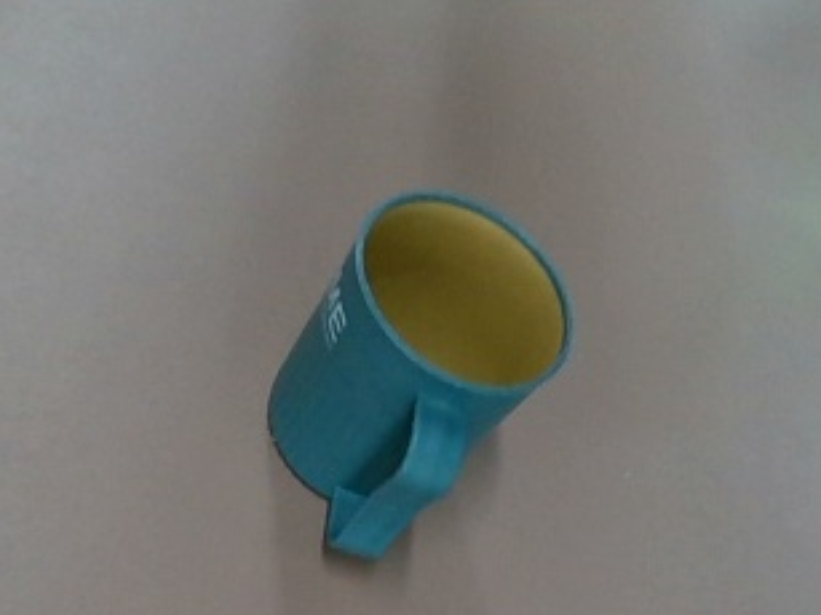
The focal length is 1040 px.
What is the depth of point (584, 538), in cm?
44.0
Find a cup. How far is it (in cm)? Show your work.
Position in the image: (439, 324)
Edge pixels: (299, 476), (521, 229)
Span in the image = sqrt((521 - 299)^2 + (476 - 229)^2) = 332 px
True span: about 12.1 cm
Distance from the camera = focal length * true span / span in the image = 1040 * 12.1 / 332 = 37.9 cm
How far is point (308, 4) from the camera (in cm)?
55.0
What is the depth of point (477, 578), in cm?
40.8
